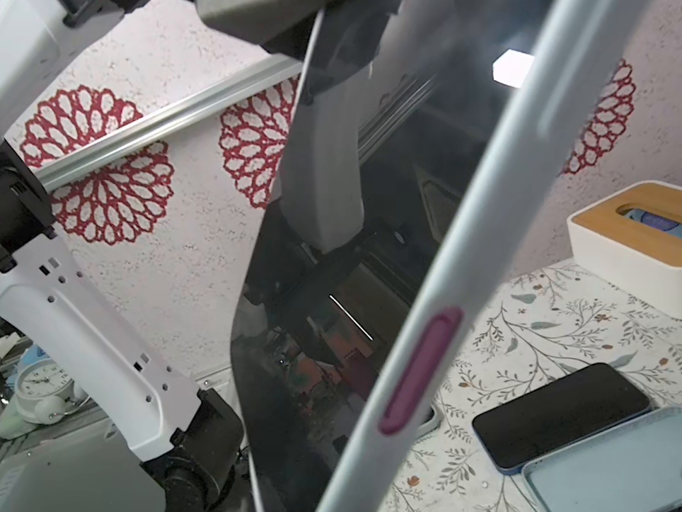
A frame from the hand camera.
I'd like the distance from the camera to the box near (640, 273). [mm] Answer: 547mm, roughly.
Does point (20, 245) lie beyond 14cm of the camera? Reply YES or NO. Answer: YES
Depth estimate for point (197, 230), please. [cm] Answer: Somewhere near 68.1cm.
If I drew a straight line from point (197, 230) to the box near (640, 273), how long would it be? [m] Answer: It's about 0.556m.
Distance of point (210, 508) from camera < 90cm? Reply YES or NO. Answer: YES
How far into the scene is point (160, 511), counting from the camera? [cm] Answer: Looks like 54.2cm.
